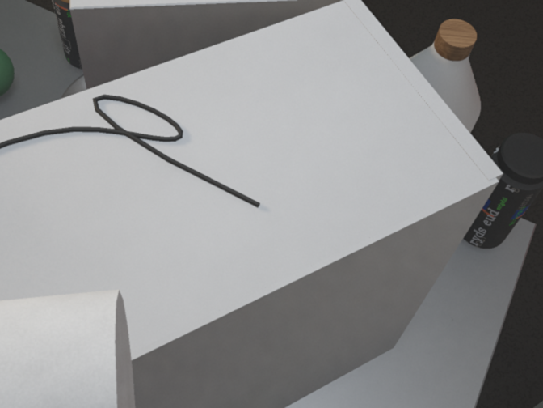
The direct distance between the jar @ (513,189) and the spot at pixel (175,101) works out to 381 millimeters.
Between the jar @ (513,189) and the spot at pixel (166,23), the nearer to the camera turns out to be the spot at pixel (166,23).
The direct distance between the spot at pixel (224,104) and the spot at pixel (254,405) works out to 283 millimeters.
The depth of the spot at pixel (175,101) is 502 millimeters.
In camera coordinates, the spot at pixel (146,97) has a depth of 502 millimeters.
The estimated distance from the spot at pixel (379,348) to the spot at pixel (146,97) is 367 millimeters.
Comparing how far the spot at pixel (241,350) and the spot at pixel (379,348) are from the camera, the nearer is the spot at pixel (241,350).
